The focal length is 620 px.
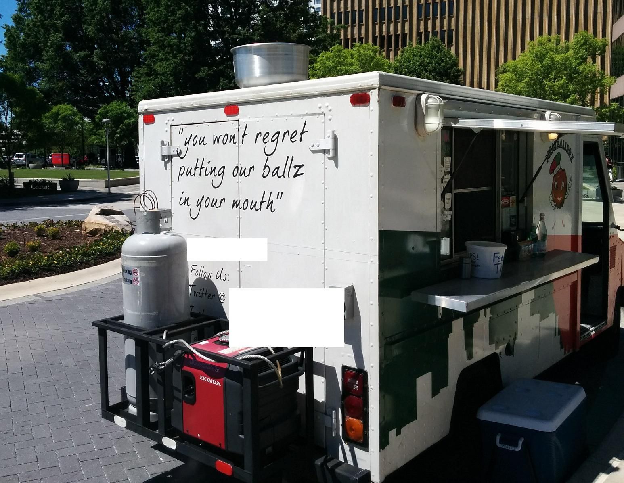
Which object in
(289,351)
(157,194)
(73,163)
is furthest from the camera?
(73,163)

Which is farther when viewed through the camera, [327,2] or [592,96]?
[327,2]

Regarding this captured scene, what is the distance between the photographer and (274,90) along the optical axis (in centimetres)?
372

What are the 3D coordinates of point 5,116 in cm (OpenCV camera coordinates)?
(-1309, -533, 2630)

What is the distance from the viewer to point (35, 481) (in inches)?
170

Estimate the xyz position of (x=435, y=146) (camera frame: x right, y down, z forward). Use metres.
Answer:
(0.74, -0.57, 3.71)

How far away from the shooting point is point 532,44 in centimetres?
3491

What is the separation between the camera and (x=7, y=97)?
83.9 ft

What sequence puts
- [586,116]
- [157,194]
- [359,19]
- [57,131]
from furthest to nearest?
[359,19] > [57,131] > [586,116] > [157,194]

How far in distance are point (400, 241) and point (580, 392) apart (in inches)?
79.4

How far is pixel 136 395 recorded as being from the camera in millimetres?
3824

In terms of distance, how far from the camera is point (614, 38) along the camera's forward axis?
159 ft

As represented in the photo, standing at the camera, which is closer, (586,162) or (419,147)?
(419,147)

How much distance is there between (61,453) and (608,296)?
5.36m

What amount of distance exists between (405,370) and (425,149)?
4.22ft

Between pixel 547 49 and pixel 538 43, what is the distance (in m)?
2.04

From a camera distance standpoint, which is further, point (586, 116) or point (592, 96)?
point (592, 96)

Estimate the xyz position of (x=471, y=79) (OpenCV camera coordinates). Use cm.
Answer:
(1766, -1800, 6825)

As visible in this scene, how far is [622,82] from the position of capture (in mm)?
43531

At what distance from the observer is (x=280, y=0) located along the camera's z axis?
34.9 meters

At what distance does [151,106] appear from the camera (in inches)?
180

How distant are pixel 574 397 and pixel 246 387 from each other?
247 centimetres

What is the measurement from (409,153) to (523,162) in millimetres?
2004
